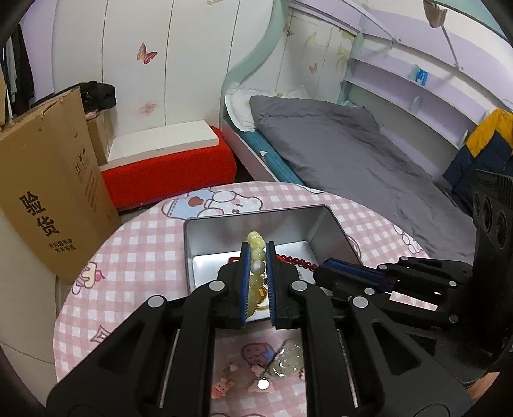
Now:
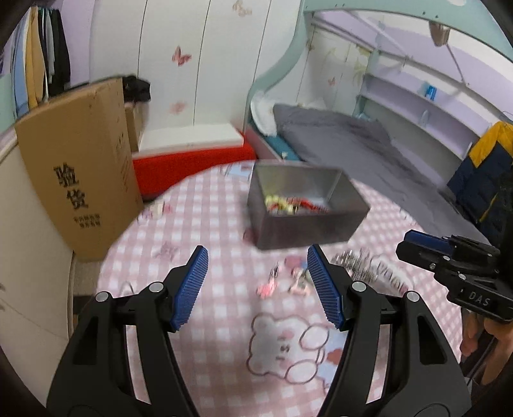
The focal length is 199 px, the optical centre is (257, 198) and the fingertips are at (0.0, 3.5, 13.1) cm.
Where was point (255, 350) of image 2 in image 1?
out of view
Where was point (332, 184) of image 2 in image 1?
[314, 221]
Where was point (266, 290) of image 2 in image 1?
[217, 391]
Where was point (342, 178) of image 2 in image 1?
[327, 215]
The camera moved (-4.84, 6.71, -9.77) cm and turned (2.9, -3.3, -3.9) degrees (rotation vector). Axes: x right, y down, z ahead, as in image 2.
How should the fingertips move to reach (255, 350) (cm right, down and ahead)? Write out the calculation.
Match in image 1: out of view, so can't triangulate
Estimated depth ≈ 14.4 cm
Right of the camera ≈ -0.3 cm
Down from the camera ≈ 14.1 cm
Offset = (right, down, depth) − fingertips = (-0.3, 14.1, 14.4) − (0.0, 3.5, 13.1) = (-0.3, 10.6, 1.3) cm
Between the fingers? no
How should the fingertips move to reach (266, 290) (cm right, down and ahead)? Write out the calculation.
Match in image 1: (217, 391)
Lens distortion: too large to triangulate
Estimated depth ≈ 19.6 cm
Right of the camera ≈ 0.9 cm
Down from the camera ≈ 9.9 cm
Offset = (right, down, depth) − fingertips = (0.9, 9.9, 19.6) − (0.0, 3.5, 13.1) = (0.9, 6.4, 6.5) cm
Between the fingers? no
